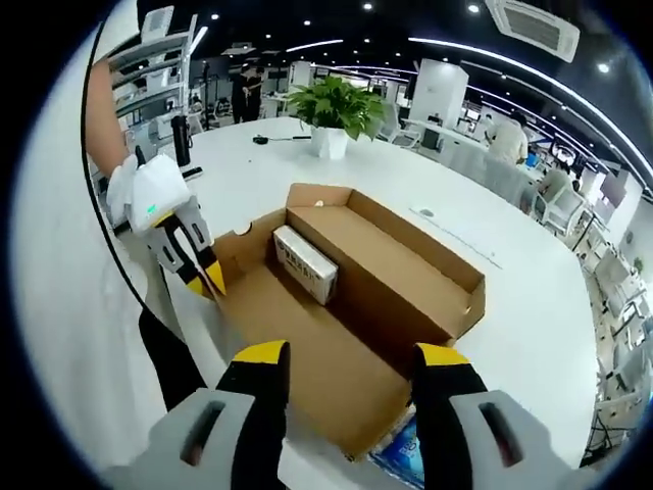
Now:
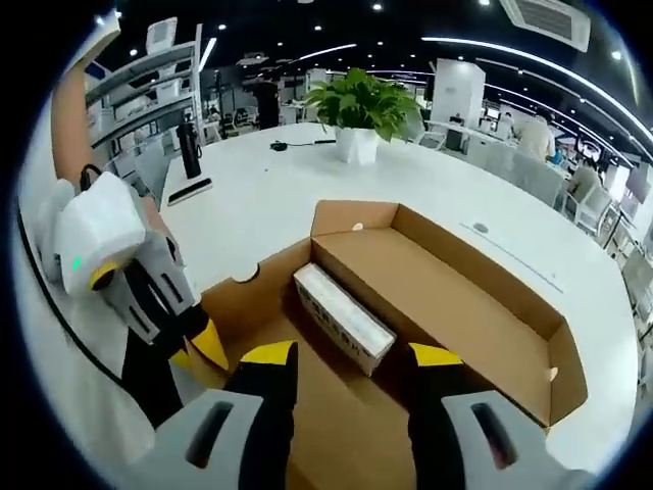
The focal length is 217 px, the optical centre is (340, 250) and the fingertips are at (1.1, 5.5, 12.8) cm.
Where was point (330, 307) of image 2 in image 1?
[297, 251]
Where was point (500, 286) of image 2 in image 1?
[429, 250]
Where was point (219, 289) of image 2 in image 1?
[224, 239]
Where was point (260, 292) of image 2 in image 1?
[250, 243]
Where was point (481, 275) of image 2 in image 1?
[415, 243]
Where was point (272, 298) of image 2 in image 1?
[258, 249]
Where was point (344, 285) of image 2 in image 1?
[307, 238]
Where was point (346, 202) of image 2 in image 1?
[312, 185]
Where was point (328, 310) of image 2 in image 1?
[296, 252]
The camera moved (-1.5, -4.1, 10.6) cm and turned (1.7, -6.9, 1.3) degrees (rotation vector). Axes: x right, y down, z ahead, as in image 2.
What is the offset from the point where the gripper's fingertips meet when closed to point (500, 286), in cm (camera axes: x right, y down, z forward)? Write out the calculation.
Match in image 1: (429, 250)
Lens distortion: too large to triangulate
Depth by eye ≈ 21.6 cm
Right of the camera ≈ 20.1 cm
Down from the camera ≈ 4.5 cm
Offset = (right, down, depth) - fingertips = (20.1, 4.5, 21.6) - (1.1, 5.5, 12.8) = (19.0, -1.0, 8.8) cm
Between the fingers? no
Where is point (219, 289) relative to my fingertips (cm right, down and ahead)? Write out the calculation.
Match in image 1: (224, 239)
Lens distortion: too large to triangulate
Depth by eye ≈ 17.1 cm
Right of the camera ≈ -10.9 cm
Down from the camera ≈ 3.5 cm
Offset = (right, down, depth) - fingertips = (-10.9, 3.5, 17.1) - (1.1, 5.5, 12.8) = (-12.0, -2.0, 4.3) cm
Between the fingers? no
